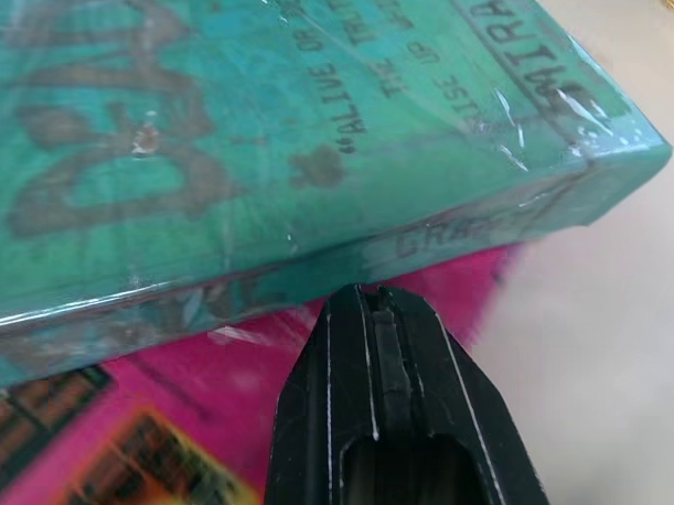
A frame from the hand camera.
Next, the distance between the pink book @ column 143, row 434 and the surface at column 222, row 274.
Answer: Approximately 4.0 centimetres.
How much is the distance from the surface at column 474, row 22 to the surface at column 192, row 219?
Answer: Approximately 9.6 centimetres.
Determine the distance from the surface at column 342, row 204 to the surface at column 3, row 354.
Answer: Approximately 6.6 centimetres.
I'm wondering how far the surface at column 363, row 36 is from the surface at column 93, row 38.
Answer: Approximately 6.5 centimetres.
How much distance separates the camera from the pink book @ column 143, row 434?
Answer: Approximately 8.8 centimetres.
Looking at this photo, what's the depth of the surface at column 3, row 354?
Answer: Approximately 7.3 centimetres.
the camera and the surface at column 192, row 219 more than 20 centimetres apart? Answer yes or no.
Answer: No.
